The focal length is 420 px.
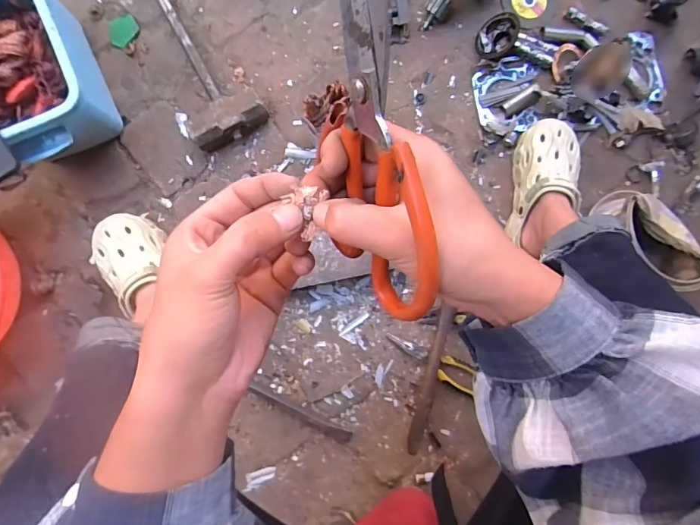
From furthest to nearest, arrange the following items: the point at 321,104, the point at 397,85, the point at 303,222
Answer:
the point at 397,85 > the point at 321,104 > the point at 303,222

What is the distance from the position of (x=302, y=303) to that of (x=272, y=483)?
0.317 meters

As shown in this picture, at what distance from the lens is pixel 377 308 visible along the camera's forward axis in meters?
0.736

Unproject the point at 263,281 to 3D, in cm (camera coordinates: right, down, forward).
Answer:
(-5.2, 1.1, 26.9)

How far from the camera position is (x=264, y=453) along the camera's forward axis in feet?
2.507

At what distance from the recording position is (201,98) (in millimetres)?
750

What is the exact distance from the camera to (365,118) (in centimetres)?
19.7

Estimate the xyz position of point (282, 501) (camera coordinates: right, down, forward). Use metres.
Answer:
(-0.114, 0.417, 0.758)

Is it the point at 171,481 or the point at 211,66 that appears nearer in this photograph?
the point at 171,481

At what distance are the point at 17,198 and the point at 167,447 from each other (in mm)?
732

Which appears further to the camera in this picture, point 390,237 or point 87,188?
point 87,188

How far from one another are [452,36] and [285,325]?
1.871ft

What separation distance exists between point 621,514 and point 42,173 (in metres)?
0.892

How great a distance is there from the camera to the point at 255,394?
766 mm

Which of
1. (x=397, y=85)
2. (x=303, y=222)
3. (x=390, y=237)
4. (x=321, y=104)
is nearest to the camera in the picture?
(x=390, y=237)

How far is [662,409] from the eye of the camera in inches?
7.57

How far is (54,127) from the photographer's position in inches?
24.82

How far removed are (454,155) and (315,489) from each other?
63.6cm

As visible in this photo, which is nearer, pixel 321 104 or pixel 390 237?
pixel 390 237

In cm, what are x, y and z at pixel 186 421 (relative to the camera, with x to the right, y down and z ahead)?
(-8.2, 8.0, 22.5)

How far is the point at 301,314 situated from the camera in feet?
2.438

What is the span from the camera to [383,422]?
745 mm

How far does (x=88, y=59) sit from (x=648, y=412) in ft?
2.809
